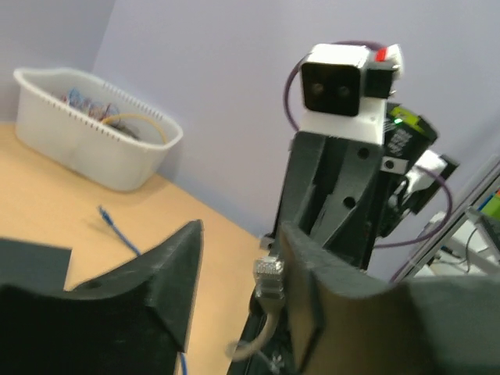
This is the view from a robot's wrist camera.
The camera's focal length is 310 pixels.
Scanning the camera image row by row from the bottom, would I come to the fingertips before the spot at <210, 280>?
no
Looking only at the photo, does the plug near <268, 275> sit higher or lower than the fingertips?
lower
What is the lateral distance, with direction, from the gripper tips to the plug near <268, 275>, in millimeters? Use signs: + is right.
13
